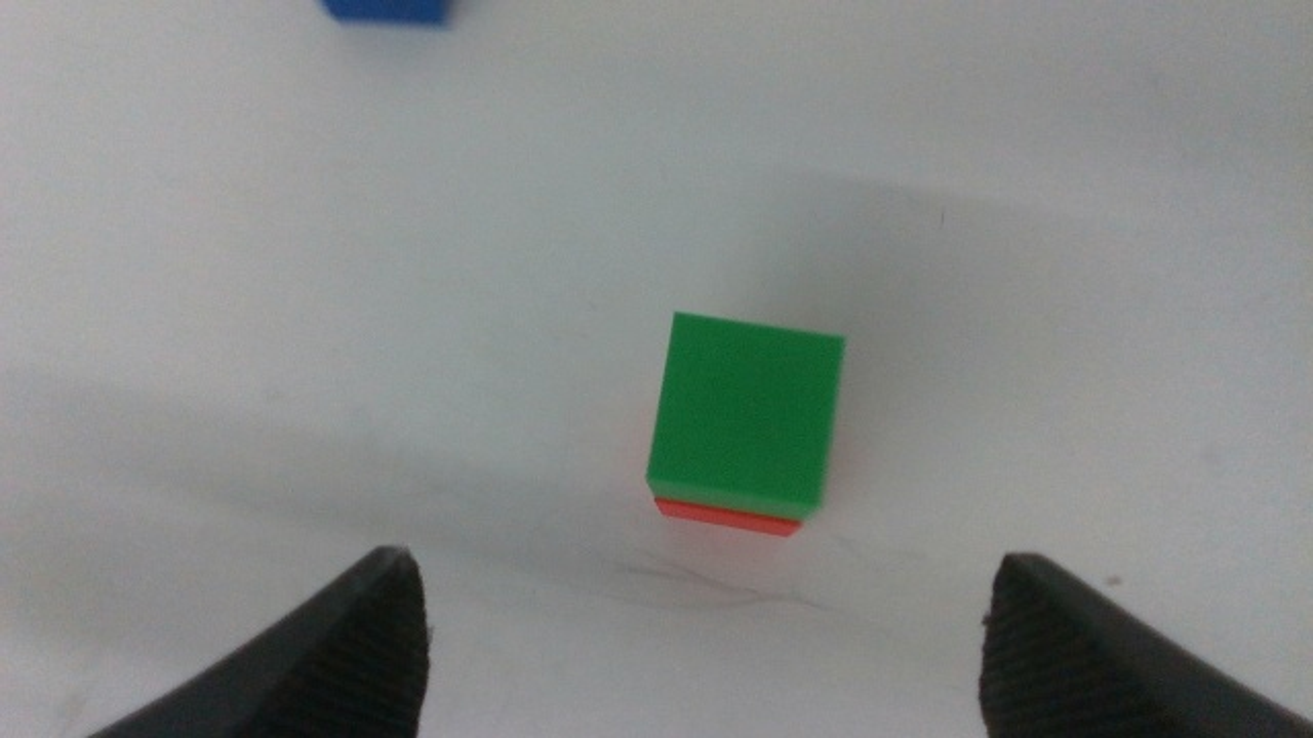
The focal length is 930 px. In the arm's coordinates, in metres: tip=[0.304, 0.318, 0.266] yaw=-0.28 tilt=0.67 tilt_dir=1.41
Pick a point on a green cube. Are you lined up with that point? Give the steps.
Green cube: at (749, 386)
Where the gripper would land if lowered vertically: (736, 651)
Gap right in the image ≈ 0.007 m
Gap up in the image ≈ 0.071 m
Image right, in the arm's axes = (cos(yaw), sin(yaw)) = (cos(-0.28), sin(-0.28)) = (0.961, -0.276)
Image up, in the arm's axes = (-sin(yaw), cos(yaw)) = (0.276, 0.961)
Move = gap right × image right + gap up × image up = 0.007 × (0.961, -0.276) + 0.071 × (0.276, 0.961) = (0.026, 0.066) m
New position = tip + move = (0.304, 0.318) + (0.026, 0.066) = (0.330, 0.384) m
Distance to move = √(0.026² + 0.066²) = 0.071 m
Lined up (within 0.02 m)? 0.071 ≥ 0.02, so no
